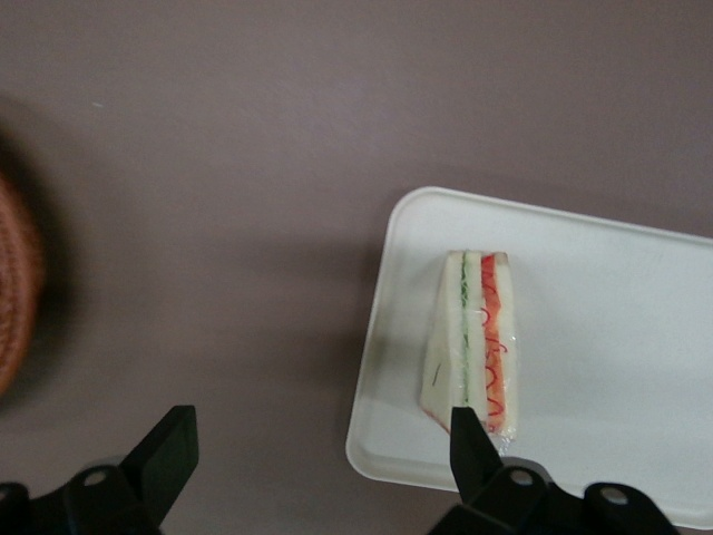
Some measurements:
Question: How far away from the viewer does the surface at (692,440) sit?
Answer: 39.5 cm from the camera.

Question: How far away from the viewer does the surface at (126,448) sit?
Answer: 39.5 cm from the camera.

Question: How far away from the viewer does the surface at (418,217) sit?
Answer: 34.9 cm from the camera.

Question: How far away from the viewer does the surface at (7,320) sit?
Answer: 32.4 cm from the camera.

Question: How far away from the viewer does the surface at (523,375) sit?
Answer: 38.0 cm from the camera.

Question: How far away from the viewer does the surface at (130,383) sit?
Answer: 38.1 cm from the camera.

